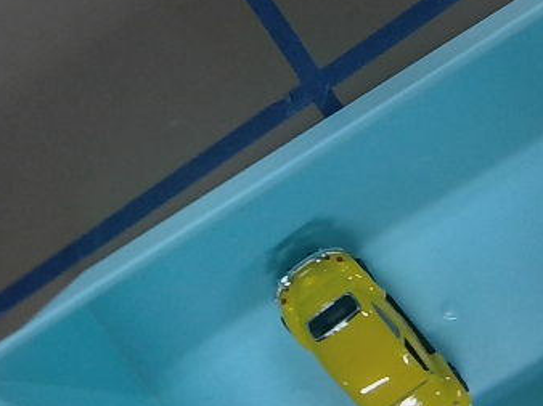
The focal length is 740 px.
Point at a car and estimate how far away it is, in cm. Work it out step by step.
Pixel: (412, 393)
Opposite edges: (336, 379), (408, 318)
Apparent span = sqrt((408 - 336)^2 + (379 - 318)^2) = 94 px
True span: about 4.4 cm
Distance from the camera = focal length * true span / apparent span = 740 * 4.4 / 94 = 34.6 cm
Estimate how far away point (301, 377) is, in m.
0.37
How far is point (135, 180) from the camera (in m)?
0.36
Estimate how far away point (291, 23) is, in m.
0.34
